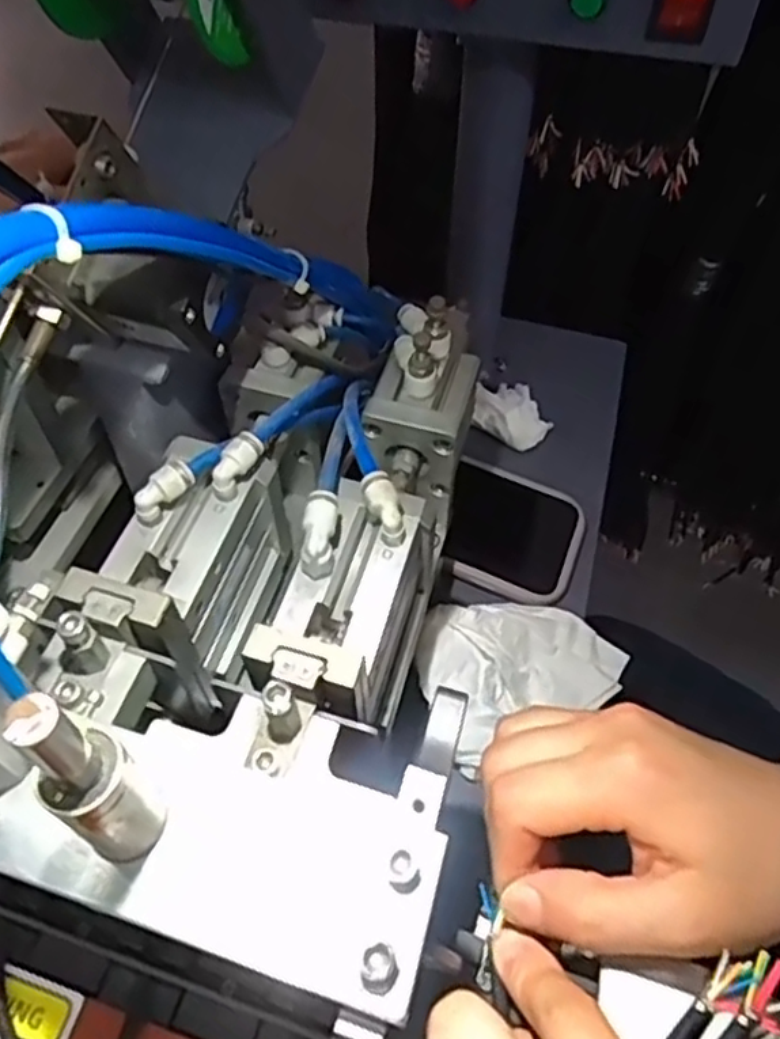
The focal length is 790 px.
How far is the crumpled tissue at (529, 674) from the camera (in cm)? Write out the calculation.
Edges: (415, 660), (629, 660)
Physical span ≈ 11.6 cm
Apparent span = 629 - 415 = 214 px
Distance = focal length * physical span / apparent span = 790 * 11.6 / 214 = 42.8 cm
